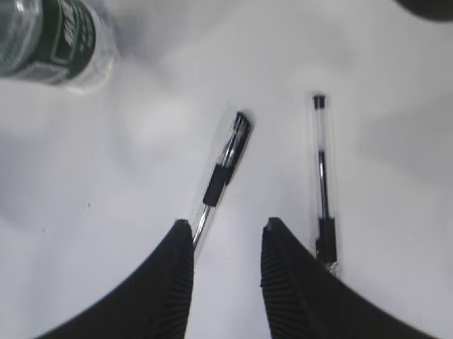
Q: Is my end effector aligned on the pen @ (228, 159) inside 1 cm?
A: no
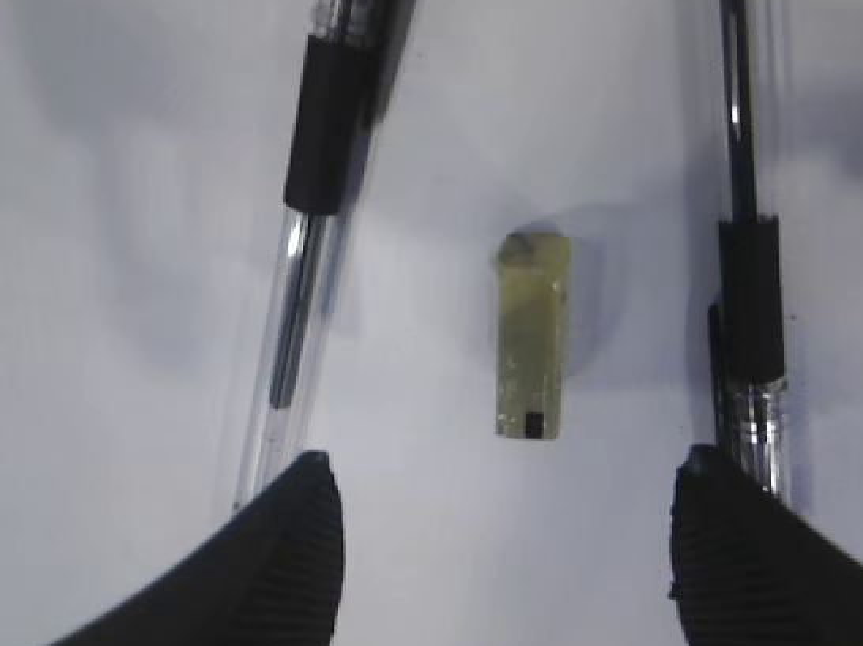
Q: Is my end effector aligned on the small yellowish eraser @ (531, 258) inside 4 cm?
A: yes
